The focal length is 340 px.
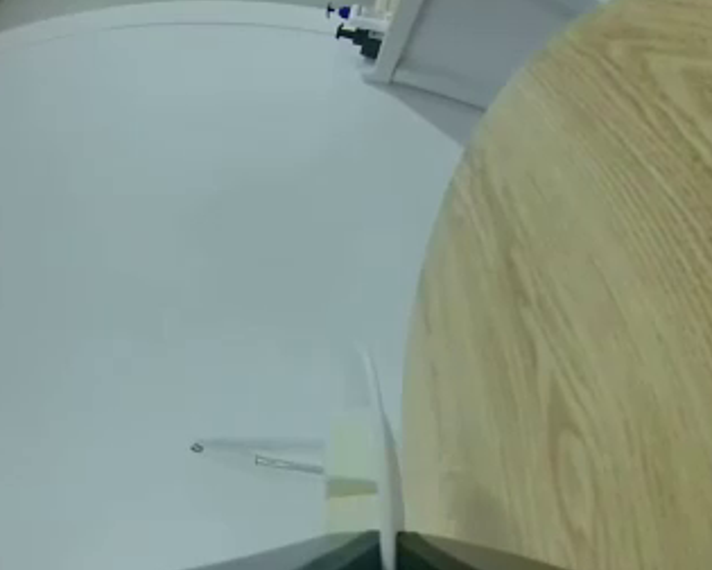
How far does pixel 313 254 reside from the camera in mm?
843

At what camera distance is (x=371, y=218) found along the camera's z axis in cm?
86.3

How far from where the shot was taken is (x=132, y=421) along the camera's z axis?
0.768 metres

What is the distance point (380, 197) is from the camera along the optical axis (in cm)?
86.9

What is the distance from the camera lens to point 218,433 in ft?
2.574

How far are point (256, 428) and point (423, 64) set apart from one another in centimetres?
97.3

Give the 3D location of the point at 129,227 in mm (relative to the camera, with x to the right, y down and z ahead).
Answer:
(-566, -165, 813)

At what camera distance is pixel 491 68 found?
743 millimetres

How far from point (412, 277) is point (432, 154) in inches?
13.02

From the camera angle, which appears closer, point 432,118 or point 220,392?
point 220,392

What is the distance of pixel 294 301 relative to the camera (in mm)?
829

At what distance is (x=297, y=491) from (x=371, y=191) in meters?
0.801

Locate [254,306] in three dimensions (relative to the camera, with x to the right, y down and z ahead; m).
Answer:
(-0.246, 0.047, 0.821)

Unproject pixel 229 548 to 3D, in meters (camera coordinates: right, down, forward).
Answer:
(-0.384, 0.710, 0.751)

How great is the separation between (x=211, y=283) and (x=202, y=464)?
462 millimetres

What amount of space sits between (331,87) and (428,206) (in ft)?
1.336

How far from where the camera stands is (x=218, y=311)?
0.813m

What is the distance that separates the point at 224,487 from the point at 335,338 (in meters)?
0.497

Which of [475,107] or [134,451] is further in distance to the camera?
[475,107]

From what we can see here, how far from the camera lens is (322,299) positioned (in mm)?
836
